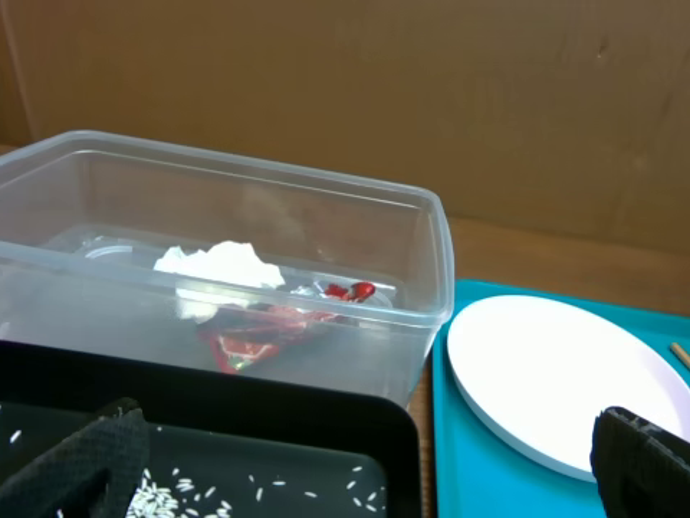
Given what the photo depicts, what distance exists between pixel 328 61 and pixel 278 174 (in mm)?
222

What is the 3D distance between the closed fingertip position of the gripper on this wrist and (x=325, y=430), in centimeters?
19.3

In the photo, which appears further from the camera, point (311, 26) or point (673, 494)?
point (311, 26)

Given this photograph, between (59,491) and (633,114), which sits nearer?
(59,491)

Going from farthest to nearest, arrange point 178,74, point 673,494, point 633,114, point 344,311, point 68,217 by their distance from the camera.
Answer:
point 178,74 > point 633,114 > point 68,217 > point 344,311 > point 673,494

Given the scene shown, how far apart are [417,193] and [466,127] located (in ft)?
0.738

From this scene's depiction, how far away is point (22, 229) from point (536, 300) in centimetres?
42.6

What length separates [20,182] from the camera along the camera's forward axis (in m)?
0.350

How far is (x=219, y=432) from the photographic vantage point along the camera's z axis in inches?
11.10

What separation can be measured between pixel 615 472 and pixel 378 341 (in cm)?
17.4

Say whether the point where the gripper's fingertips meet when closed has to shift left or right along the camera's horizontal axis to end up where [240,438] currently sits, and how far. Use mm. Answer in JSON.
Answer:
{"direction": "left", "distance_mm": 66}

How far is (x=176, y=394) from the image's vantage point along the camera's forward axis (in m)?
0.274

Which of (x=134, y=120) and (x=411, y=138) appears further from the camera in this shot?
(x=134, y=120)

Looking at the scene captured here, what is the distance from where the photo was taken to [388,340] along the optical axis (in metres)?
0.253

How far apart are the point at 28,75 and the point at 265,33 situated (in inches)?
12.51

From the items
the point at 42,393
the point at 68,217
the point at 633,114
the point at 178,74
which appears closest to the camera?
the point at 42,393

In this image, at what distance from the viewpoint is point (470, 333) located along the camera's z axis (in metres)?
0.369

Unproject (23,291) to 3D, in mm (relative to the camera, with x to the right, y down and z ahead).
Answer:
(-181, 18, 273)

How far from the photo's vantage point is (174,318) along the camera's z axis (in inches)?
10.37

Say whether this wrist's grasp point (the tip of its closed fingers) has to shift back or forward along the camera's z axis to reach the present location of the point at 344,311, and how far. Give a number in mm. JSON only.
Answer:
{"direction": "forward", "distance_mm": 145}

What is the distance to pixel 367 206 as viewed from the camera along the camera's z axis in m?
0.400

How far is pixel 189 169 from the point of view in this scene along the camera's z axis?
40.6cm

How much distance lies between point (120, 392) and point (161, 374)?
0.096ft

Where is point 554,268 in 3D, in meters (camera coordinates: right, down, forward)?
(0.243, 0.011, 0.528)

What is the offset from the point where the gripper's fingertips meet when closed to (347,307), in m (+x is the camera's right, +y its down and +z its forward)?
(-0.003, -0.009, 0.145)

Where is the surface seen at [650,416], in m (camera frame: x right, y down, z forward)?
(0.222, 0.115, 0.324)

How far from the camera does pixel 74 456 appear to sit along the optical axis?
75 mm
